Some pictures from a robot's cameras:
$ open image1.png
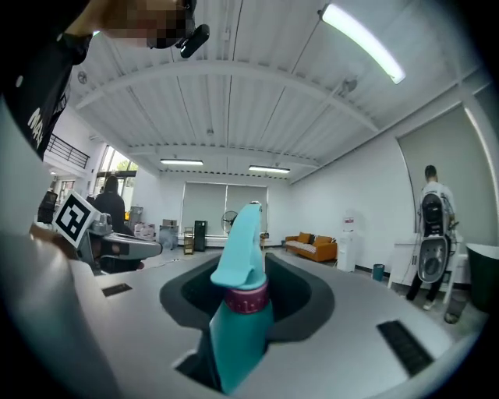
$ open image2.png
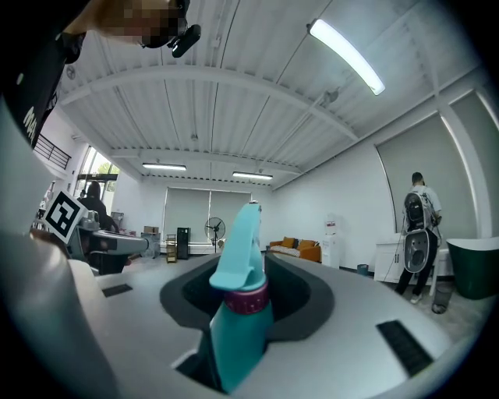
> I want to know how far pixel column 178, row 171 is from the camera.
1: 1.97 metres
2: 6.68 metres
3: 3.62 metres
3
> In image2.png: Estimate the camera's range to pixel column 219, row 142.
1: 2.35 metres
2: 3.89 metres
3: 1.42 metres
1
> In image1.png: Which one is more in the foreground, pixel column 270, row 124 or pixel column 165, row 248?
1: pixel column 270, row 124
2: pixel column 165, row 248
1
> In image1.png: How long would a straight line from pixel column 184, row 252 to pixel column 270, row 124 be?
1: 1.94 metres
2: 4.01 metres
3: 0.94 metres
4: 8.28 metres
2
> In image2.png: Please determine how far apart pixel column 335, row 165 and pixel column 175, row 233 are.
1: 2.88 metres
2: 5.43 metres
2
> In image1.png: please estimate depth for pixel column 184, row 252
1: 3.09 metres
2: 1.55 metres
1
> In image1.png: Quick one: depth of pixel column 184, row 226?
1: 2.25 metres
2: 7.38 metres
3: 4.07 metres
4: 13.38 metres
3
